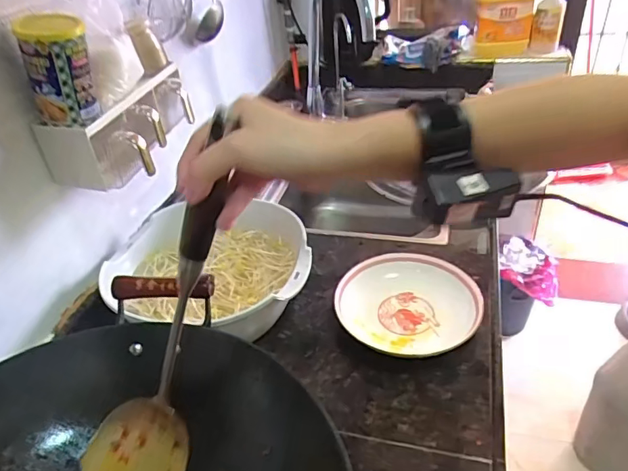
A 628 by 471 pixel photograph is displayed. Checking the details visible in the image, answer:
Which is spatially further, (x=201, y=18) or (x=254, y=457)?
(x=201, y=18)

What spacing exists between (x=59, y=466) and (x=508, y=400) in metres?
1.404

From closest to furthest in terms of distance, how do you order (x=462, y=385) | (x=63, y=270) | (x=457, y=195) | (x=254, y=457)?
(x=457, y=195), (x=254, y=457), (x=462, y=385), (x=63, y=270)

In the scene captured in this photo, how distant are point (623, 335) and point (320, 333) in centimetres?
144.8

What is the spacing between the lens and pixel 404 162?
33.9 centimetres

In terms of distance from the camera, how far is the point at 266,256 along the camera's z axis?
2.616ft

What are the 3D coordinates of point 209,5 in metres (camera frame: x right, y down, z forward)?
(-0.217, -0.477, 1.036)

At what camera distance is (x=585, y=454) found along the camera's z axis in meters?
1.314

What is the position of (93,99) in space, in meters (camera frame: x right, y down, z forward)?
(-0.285, -0.176, 0.641)

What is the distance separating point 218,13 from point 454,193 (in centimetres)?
91.1

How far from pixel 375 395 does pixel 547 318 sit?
1290 millimetres

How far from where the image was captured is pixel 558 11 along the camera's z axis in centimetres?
162.7

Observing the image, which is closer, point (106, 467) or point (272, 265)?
point (106, 467)

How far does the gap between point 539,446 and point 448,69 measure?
1127 mm

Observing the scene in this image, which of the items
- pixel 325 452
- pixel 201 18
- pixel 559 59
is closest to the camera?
pixel 325 452

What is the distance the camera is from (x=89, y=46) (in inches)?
25.48

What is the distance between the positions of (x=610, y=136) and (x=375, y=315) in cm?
44.0

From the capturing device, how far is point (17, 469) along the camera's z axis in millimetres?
476

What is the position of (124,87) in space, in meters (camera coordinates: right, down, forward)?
(-0.265, -0.207, 0.698)

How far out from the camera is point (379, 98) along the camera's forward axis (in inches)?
62.95

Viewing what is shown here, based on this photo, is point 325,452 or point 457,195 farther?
point 325,452

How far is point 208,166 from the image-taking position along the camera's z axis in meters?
0.336

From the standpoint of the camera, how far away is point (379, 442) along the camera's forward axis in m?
0.580
